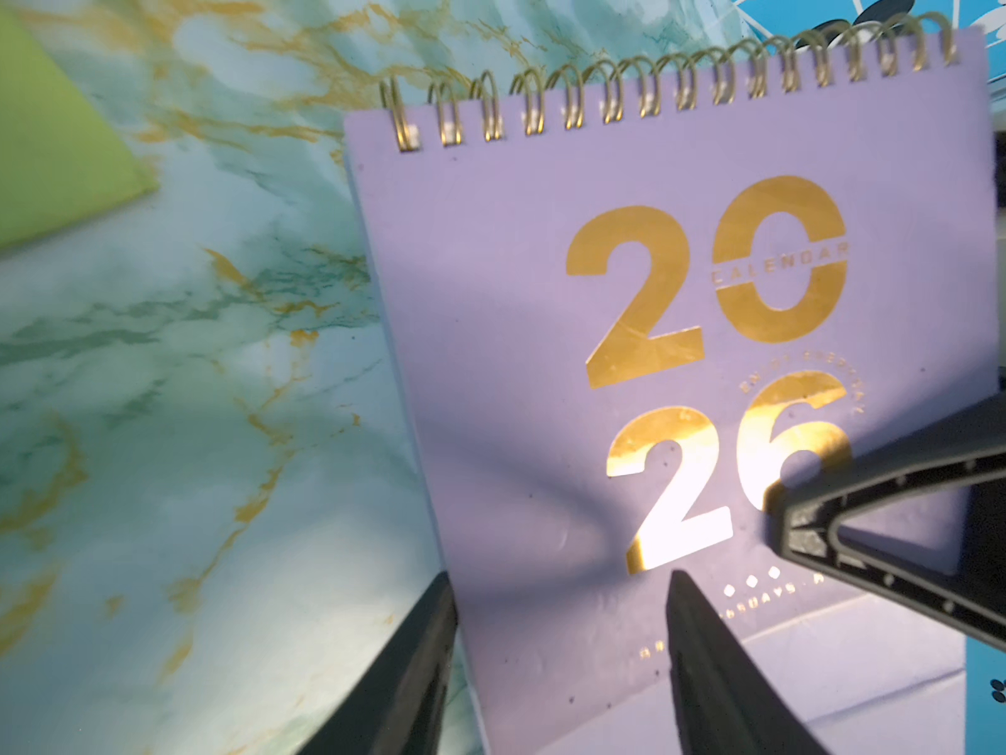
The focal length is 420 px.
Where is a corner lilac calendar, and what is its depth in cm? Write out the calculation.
Position in the image: (683, 276)
Edges: (658, 72), (784, 621)
Span in the image = sqrt((784 - 658)^2 + (621 - 72)^2) = 563 px
Real span ≈ 13.4 cm
Depth = focal length * real span / span in the image = 420 * 13.4 / 563 = 10.0 cm
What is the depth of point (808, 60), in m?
0.095
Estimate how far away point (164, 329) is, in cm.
9.3
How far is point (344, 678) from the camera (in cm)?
11.0
